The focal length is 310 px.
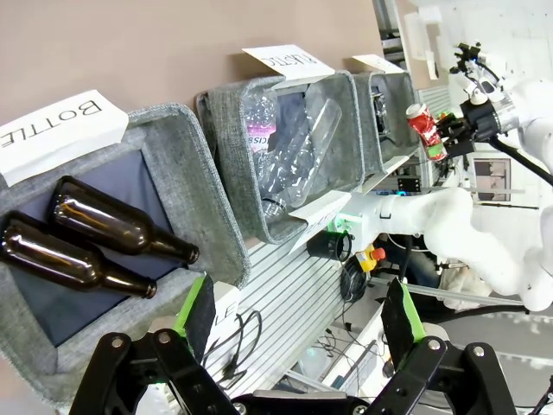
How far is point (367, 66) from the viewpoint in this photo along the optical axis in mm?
656

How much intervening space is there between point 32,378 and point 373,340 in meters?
0.963

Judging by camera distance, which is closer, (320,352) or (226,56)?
(226,56)

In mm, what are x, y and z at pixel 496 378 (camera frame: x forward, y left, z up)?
(72, -73, -53)

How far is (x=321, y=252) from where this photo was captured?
30.81 inches

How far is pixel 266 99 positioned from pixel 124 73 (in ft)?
0.675

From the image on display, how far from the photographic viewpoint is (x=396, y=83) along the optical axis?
0.724 metres

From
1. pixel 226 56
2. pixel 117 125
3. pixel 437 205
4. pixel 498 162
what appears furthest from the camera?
pixel 498 162

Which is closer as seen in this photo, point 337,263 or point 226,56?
point 226,56

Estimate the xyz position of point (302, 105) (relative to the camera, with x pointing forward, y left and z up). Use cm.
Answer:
(54.2, -6.0, 19.8)

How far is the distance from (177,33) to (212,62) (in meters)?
0.071

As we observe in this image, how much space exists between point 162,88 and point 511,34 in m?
2.955

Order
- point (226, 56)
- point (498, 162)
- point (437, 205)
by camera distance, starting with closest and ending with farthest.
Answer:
1. point (226, 56)
2. point (437, 205)
3. point (498, 162)

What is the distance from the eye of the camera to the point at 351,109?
564mm

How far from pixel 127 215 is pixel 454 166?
2.006m

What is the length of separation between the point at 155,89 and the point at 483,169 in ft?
7.220

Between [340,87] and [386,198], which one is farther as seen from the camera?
[386,198]

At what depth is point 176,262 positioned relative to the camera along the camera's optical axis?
0.415 m

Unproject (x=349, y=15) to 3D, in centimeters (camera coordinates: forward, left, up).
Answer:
(66.2, -20.1, 50.1)

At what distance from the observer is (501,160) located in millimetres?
1727

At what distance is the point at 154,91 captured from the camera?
37.0 centimetres

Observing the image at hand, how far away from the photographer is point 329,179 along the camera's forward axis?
2.003ft

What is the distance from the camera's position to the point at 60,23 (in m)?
0.264
